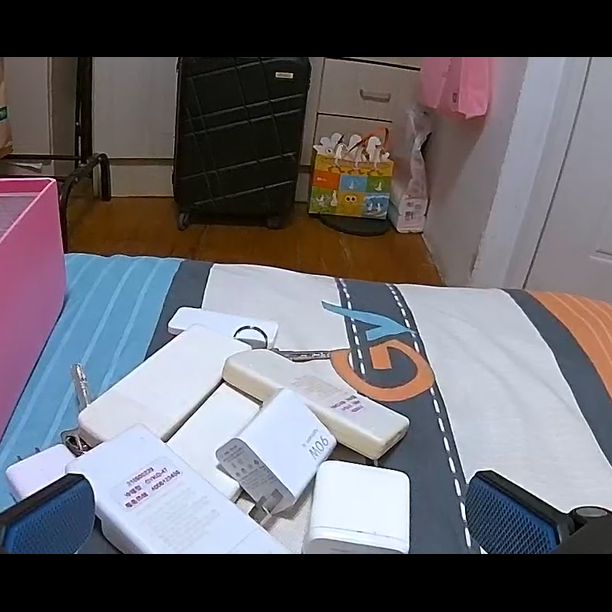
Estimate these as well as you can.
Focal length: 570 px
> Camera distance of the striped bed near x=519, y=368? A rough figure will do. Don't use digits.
four hundred forty-six millimetres
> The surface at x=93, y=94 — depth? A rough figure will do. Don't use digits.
one thousand five hundred ninety-three millimetres
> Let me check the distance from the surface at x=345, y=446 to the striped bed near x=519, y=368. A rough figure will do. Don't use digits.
one hundred eighty-three millimetres
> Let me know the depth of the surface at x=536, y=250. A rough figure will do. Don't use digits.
one thousand three hundred forty-two millimetres
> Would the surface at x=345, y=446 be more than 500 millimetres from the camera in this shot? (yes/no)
no
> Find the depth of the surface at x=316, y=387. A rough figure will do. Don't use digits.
three hundred sixty-seven millimetres
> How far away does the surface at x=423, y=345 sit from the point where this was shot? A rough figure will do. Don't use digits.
four hundred sixty-three millimetres
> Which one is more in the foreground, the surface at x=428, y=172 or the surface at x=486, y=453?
the surface at x=486, y=453
